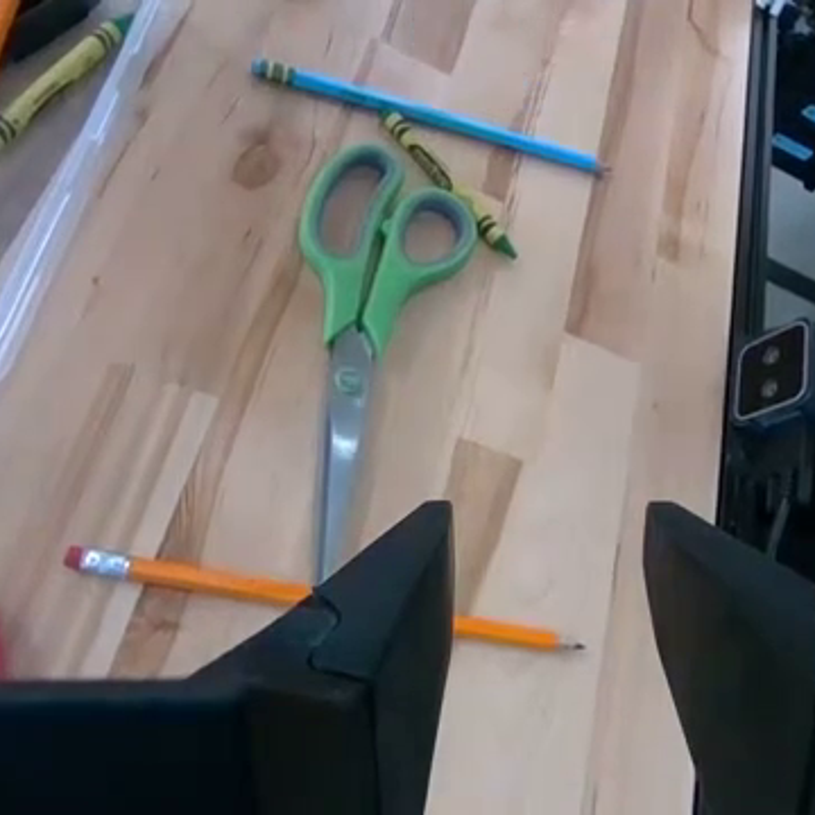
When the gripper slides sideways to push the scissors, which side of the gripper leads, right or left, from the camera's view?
Left.
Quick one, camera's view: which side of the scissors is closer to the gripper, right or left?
Right.
